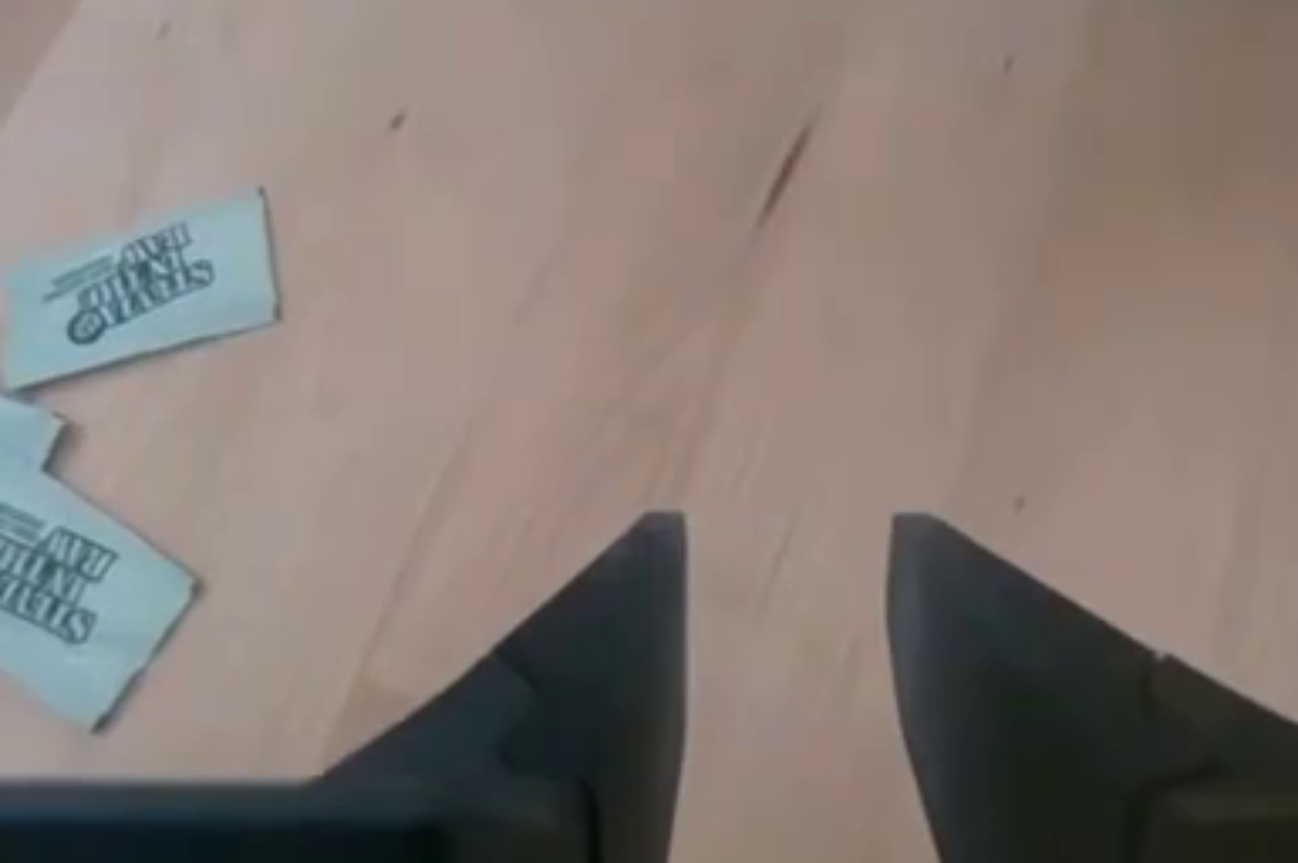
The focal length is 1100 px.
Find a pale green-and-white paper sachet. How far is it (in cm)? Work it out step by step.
Location: (160, 288)
Opposite edges: (8, 329), (267, 255)
Size in the image = √((267 - 8)² + (329 - 255)²) = 269 px
Real size ≈ 6.1 cm
Depth = focal length × real size / size in the image = 1100 × 6.1 / 269 = 24.9 cm
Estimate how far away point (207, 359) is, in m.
0.23
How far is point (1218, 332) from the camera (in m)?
0.21
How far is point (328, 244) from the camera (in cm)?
23.8
